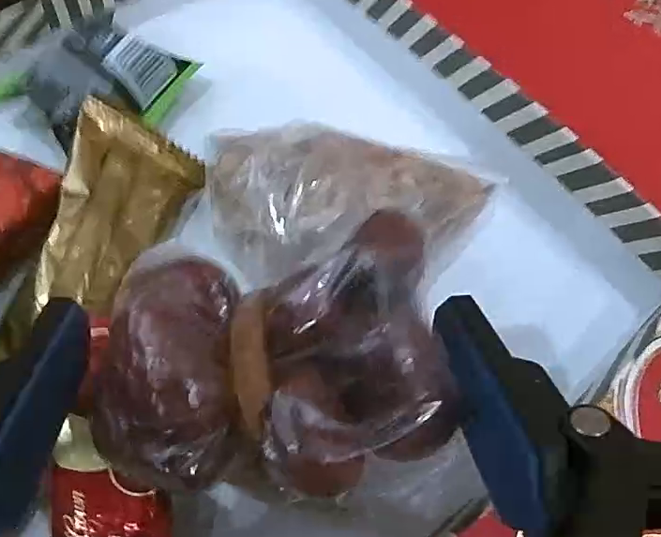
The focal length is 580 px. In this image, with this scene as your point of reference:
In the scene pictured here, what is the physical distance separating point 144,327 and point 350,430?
0.04m

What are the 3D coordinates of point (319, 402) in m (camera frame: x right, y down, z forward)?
(-0.002, 0.024, 0.102)

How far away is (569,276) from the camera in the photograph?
0.18 meters

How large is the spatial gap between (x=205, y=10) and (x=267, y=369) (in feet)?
0.61

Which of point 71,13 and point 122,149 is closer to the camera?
point 122,149

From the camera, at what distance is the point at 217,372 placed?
10.5 cm

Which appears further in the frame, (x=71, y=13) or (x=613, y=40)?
(x=613, y=40)

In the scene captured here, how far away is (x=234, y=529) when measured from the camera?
143mm

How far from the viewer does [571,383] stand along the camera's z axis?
0.17 meters

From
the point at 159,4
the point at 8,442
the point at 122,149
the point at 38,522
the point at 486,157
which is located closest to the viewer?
the point at 8,442

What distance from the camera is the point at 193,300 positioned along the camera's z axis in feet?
0.34

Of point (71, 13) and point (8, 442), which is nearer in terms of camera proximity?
point (8, 442)

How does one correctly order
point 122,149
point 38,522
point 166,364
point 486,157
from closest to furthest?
point 166,364 < point 38,522 < point 122,149 < point 486,157

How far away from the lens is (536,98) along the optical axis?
8.73 inches

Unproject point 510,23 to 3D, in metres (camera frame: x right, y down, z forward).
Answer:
(0.087, -0.110, 0.243)

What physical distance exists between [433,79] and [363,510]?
0.14 meters

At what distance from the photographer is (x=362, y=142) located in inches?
6.15

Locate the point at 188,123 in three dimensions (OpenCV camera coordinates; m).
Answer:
(-0.052, -0.053, 0.203)

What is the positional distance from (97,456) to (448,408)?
0.08 m

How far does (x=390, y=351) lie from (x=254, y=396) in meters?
0.03

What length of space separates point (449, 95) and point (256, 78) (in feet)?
0.25

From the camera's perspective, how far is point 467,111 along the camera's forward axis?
0.624 feet

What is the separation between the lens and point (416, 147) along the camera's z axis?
201 millimetres
